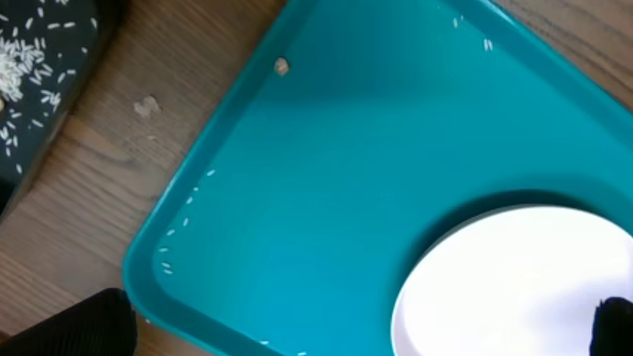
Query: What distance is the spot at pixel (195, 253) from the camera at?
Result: around 13.6 in
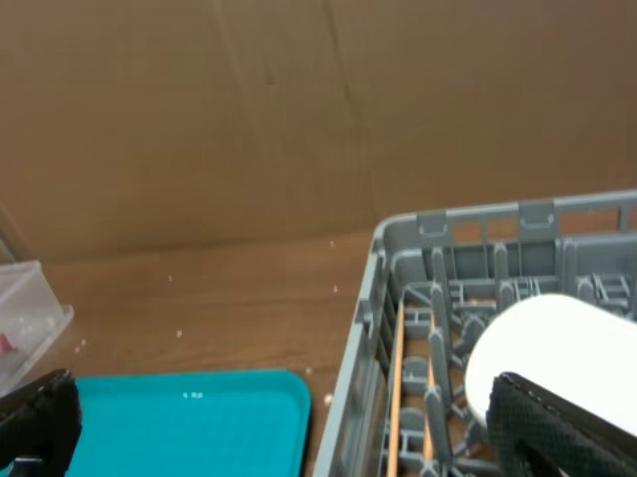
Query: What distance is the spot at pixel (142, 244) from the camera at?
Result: around 31.5 in
